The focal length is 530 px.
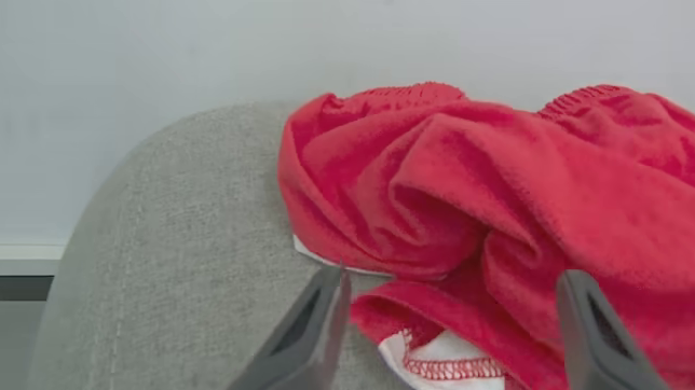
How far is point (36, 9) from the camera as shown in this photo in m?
0.365

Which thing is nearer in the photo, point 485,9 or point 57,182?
point 485,9

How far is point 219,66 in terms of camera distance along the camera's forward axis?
400 millimetres

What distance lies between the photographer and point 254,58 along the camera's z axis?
0.396 meters

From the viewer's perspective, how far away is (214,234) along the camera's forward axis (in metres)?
0.213

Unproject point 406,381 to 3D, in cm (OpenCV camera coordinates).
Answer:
(1.6, 5.4, 14.8)

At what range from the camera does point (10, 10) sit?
364mm

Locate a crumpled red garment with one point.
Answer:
[591, 221]

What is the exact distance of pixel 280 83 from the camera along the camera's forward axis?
413mm

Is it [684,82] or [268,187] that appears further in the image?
[684,82]

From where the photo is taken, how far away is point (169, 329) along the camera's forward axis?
189mm

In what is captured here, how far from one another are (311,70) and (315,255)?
0.244 m

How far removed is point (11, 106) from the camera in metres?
0.410

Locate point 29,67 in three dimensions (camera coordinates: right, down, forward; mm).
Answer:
(-204, -81, 391)

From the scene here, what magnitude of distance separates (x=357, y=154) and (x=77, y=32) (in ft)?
0.890

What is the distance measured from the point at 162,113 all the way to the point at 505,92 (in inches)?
10.36

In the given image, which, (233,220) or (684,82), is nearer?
(233,220)

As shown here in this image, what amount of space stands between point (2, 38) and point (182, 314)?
0.909 ft
